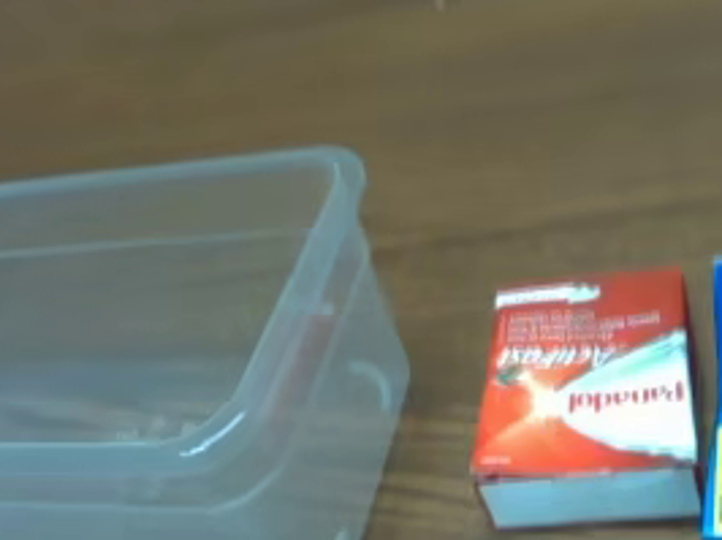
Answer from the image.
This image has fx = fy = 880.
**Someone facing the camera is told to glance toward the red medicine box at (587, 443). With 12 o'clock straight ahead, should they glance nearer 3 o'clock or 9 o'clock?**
9 o'clock.

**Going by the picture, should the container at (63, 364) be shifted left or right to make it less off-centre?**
Right.

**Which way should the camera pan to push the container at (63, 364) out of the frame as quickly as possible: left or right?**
Right.

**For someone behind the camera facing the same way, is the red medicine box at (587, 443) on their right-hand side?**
Yes.

